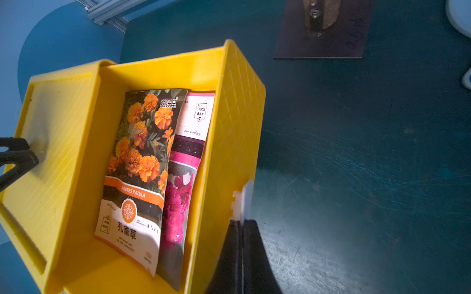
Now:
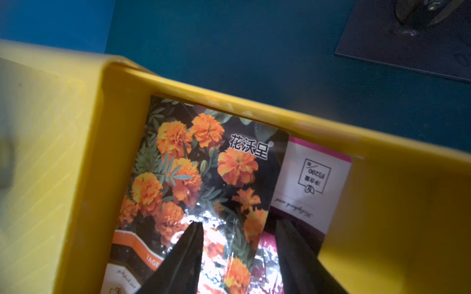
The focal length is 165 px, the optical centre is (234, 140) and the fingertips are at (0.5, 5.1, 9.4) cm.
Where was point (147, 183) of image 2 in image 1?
[123, 143]
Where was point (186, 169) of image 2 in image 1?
[140, 126]
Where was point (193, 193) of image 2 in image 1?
[143, 139]
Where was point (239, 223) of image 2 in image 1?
[165, 150]
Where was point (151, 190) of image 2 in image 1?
[125, 146]
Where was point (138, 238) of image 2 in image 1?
[118, 179]
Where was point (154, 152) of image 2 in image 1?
[126, 124]
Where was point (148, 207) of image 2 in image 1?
[122, 157]
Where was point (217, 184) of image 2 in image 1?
[154, 130]
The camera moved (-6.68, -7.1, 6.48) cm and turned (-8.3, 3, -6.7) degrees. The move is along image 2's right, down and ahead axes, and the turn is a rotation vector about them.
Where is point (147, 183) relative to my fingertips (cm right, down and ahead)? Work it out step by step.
In image 1: (123, 143)
Lens distortion: small
Corrected for the turn = (123, 143) rotated by (8.3, -3, 6.7) degrees = (110, 104)
Disparity in y = 104 − 183 = -79 px
Pixels from centre = 104 − 140 = -36 px
Depth = (focal length × move down − pixels from centre × move ahead) ÷ disparity = (165 × (-7.1) − (-36) × 6.48) ÷ (-79) = (-1171.5 − (-233.28)) ÷ (-79) = -938.22 ÷ (-79) = 11.9 cm
Right of the camera ≈ -6.3 cm
Down from the camera ≈ 2.8 cm
Offset = (right, down, depth) − fingertips = (-6.3, 2.8, 11.9) − (0.5, 5.1, 9.4) = (-6.8, -2.3, 2.5) cm
Between the fingers? no
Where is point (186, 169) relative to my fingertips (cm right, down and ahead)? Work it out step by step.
In image 1: (140, 126)
Lens distortion: small
Corrected for the turn = (140, 126) rotated by (8.3, -3, 6.7) degrees = (129, 88)
Disparity in y = 88 − 169 = -81 px
Pixels from centre = 88 − 140 = -52 px
Depth = (focal length × move down − pixels from centre × move ahead) ÷ disparity = (165 × (-7.1) − (-52) × 6.48) ÷ (-81) = (-1171.5 − (-336.96)) ÷ (-81) = -834.54 ÷ (-81) = 10.3 cm
Right of the camera ≈ -3.0 cm
Down from the camera ≈ 1.6 cm
Offset = (right, down, depth) − fingertips = (-3.0, 1.6, 10.3) − (0.5, 5.1, 9.4) = (-3.5, -3.5, 0.9) cm
Between the fingers? no
